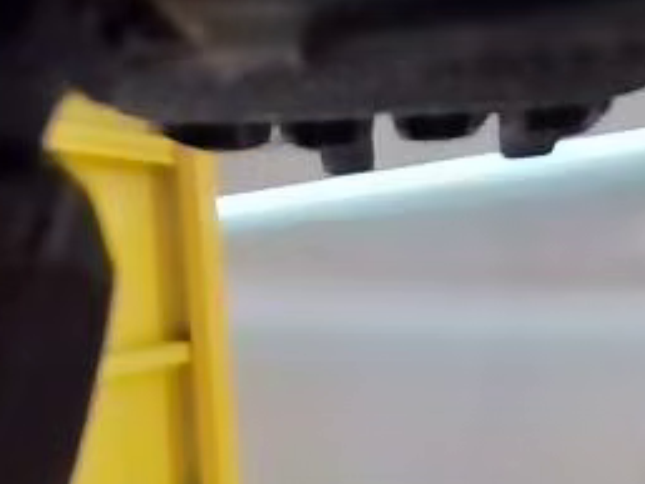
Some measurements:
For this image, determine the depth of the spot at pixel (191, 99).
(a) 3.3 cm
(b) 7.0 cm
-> b
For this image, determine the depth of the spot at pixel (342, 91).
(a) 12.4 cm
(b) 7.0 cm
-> b
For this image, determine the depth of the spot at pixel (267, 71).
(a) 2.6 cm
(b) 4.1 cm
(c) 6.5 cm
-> c
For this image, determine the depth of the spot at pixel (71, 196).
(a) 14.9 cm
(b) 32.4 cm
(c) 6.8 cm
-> c
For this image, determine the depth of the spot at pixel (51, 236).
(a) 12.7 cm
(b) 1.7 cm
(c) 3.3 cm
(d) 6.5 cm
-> d
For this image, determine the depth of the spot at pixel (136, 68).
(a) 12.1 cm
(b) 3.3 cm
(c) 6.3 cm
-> c
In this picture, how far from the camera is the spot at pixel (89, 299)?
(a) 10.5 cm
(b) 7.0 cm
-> b
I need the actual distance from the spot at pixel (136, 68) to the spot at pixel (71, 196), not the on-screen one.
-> 1.3 cm
